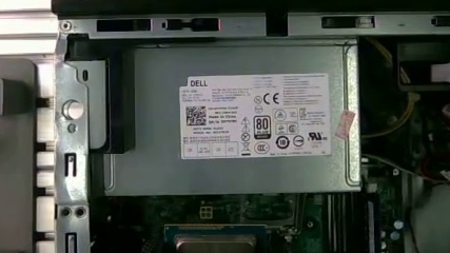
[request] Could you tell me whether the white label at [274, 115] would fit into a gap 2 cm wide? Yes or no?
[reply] No.
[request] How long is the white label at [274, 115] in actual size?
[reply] Best guess, 7.7 cm.
